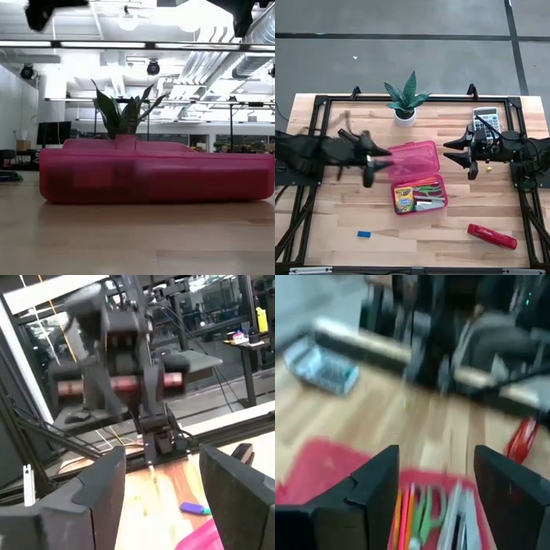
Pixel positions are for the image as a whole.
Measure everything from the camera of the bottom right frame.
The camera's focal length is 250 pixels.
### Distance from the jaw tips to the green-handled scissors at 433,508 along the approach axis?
8.8 in

